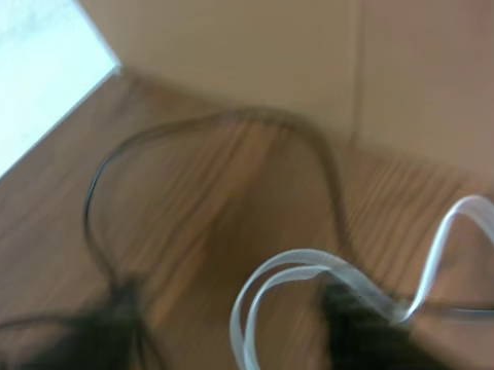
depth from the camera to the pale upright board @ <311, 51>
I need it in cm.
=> 28.6
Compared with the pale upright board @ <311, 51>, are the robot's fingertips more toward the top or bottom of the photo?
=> bottom
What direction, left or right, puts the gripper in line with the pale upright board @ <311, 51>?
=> right
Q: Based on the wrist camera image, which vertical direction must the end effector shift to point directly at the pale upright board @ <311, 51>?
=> up
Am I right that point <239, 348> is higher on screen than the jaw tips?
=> no
